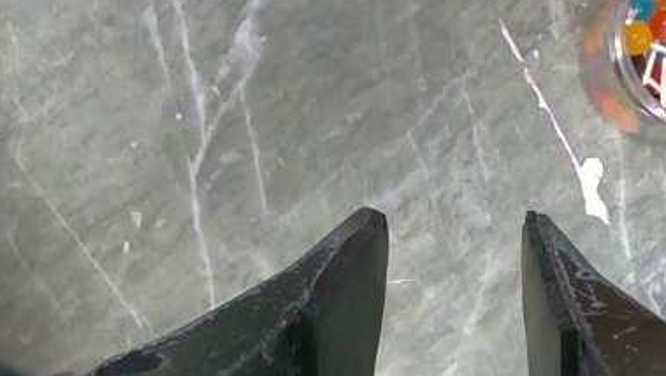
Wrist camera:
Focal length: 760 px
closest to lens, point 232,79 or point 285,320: point 285,320
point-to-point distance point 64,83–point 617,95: 0.250m
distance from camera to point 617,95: 0.329m
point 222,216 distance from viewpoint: 0.364m
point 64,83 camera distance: 0.365m
